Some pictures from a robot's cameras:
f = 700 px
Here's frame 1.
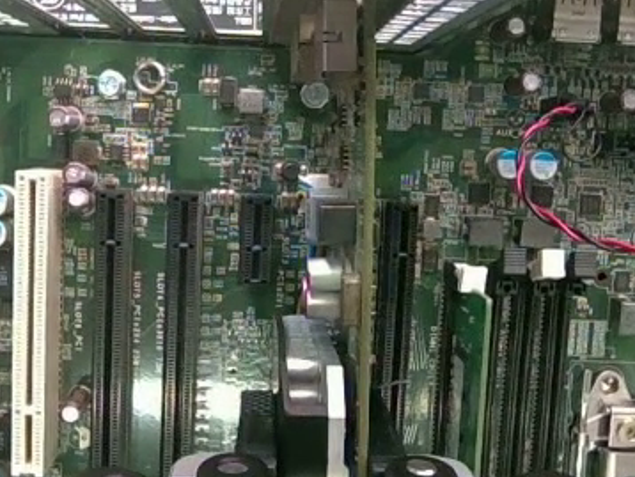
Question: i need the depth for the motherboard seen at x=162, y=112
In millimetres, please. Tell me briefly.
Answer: About 198 millimeters.

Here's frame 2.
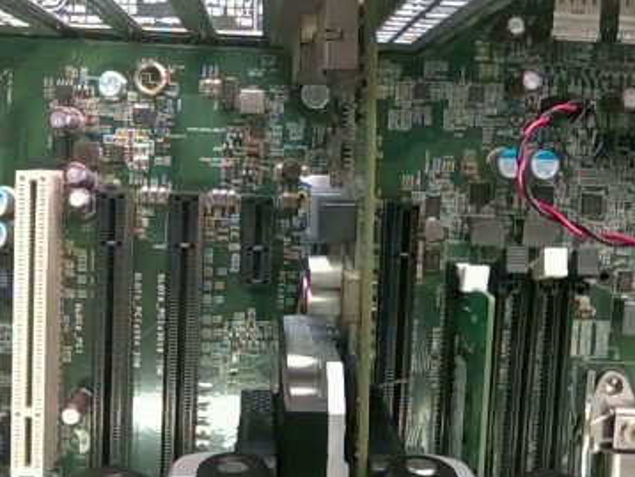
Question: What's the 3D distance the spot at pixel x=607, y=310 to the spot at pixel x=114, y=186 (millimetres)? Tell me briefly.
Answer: Somewhere around 151 millimeters.

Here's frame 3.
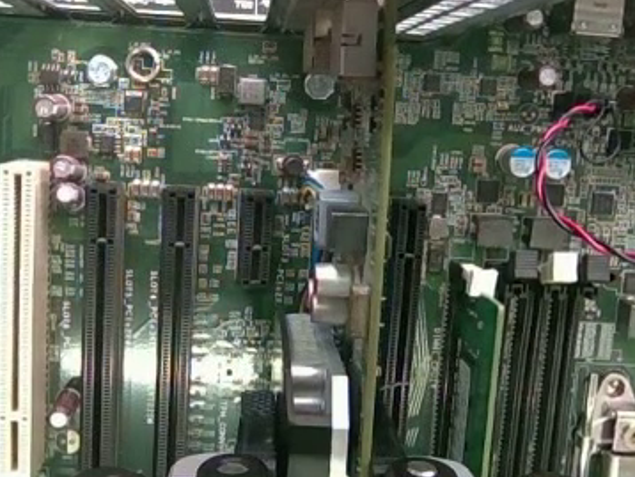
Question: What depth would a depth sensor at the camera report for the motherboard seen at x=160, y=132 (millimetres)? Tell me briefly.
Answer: 187 millimeters.

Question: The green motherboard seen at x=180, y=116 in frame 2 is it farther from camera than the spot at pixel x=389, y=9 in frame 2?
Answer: Yes

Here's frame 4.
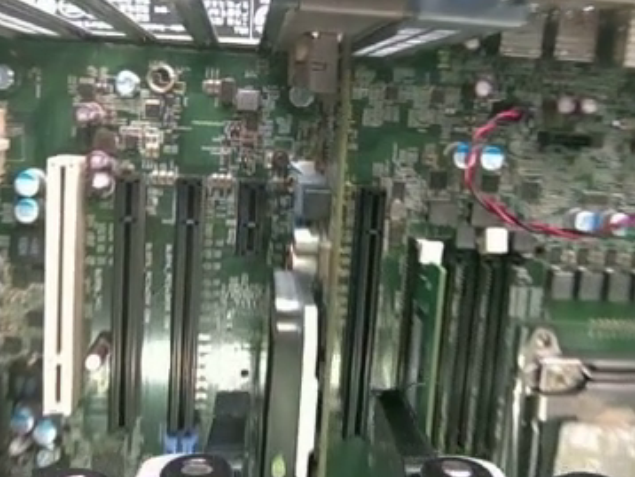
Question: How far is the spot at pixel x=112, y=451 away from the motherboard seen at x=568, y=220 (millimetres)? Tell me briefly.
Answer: Approximately 182 millimeters.

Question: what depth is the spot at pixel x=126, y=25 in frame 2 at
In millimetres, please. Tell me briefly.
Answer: 178 millimeters.

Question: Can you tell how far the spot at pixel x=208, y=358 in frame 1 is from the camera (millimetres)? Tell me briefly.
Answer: Close to 209 millimeters.

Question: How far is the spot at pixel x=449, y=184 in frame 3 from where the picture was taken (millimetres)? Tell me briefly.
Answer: I'd estimate 198 millimeters.

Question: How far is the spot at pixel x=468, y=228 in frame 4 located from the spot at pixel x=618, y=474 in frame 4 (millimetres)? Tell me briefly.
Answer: 113 millimeters or so.

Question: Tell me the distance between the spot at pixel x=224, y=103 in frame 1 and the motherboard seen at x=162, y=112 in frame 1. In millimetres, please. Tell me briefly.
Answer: Roughly 18 millimeters.

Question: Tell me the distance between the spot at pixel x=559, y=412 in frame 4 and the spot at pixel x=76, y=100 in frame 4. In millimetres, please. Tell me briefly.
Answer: Around 203 millimeters.

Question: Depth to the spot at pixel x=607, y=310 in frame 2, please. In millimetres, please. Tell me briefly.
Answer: Looks like 214 millimeters.

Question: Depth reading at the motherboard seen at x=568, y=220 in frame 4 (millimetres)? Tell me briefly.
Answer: Around 252 millimeters.

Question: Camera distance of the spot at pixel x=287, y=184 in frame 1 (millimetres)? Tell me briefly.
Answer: Depth: 204 millimeters.

